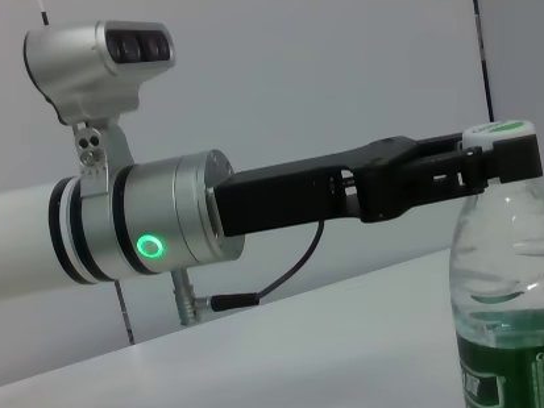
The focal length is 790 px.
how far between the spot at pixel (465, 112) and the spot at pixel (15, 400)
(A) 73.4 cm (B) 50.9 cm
B

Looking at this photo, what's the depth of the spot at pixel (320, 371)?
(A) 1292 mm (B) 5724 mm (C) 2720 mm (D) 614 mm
D

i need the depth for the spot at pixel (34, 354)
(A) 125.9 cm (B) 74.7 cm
B

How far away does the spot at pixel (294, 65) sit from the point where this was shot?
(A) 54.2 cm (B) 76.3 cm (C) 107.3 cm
B

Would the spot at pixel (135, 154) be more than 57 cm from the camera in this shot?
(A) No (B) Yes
B

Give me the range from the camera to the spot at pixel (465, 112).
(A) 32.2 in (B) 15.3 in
A

